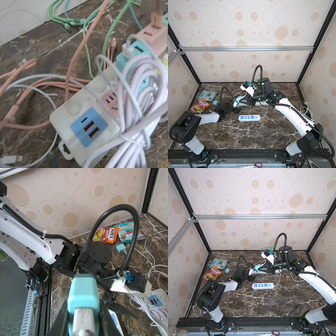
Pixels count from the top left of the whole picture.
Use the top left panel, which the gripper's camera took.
Who is nearer to the camera, the point at [16, 123] or the point at [112, 73]?
Answer: the point at [112, 73]
Of the long white power strip at [78, 129] and the point at [67, 26], which one is farther from the camera?
Answer: the point at [67, 26]
From the camera, how far is the point at [100, 110], in cm? Round it.
Answer: 19 cm
Which one is less deep in the scene, the point at [111, 130] or the point at [22, 163]?
Answer: the point at [111, 130]
